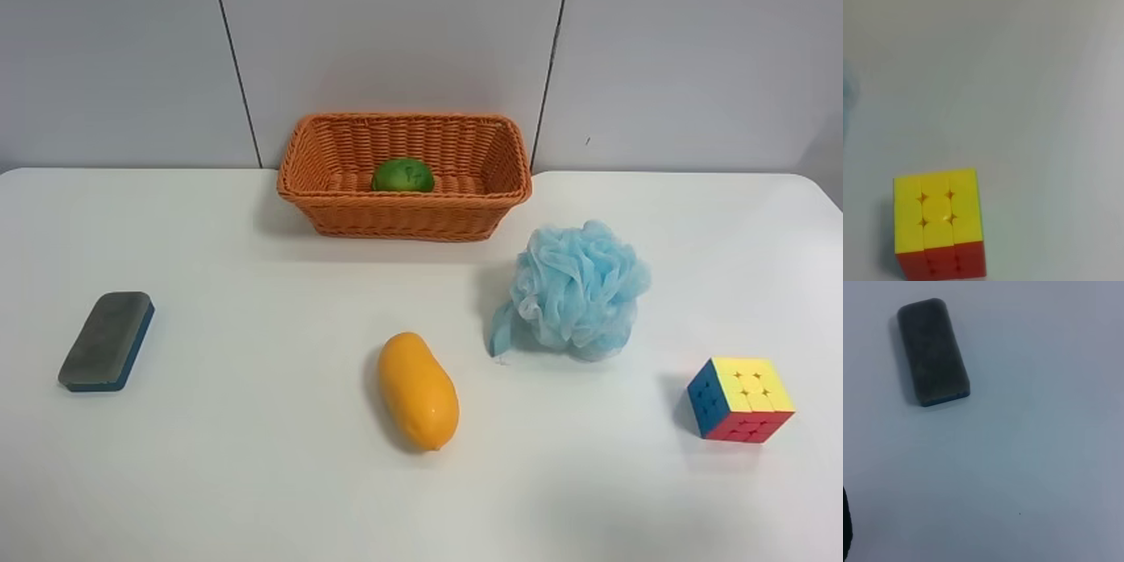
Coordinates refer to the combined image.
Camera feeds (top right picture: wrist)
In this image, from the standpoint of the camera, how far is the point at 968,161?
347 mm

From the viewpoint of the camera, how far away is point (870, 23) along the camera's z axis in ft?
1.401

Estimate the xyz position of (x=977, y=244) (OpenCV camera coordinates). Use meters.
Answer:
(-0.003, 0.061, 0.254)

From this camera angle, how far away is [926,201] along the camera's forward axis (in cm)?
26.1

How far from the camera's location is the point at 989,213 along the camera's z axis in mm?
322

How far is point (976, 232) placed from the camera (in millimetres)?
253

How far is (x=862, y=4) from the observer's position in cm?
43.9

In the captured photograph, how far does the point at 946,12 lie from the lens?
432mm

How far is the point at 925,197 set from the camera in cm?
26.3

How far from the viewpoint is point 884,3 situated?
1.442 ft

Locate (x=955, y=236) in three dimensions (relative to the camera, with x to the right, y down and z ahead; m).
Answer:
(-0.016, 0.056, 0.252)
